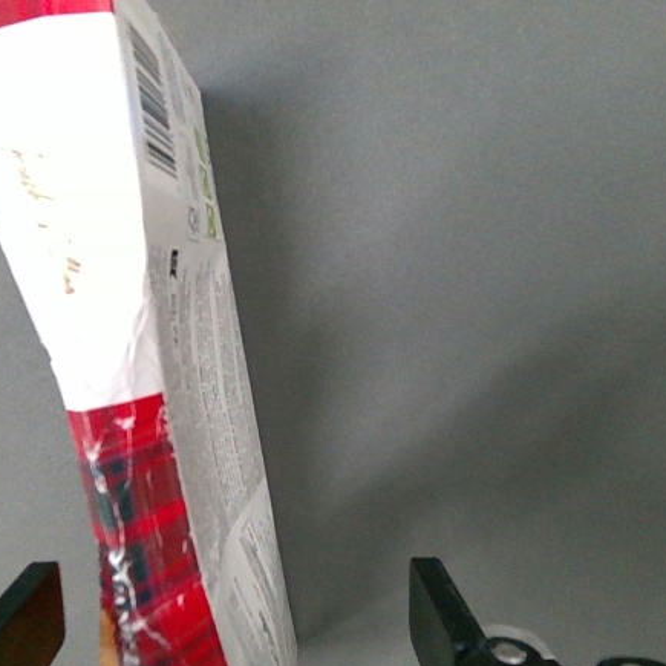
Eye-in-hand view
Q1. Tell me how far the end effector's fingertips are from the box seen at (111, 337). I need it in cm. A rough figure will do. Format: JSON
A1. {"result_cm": 8}

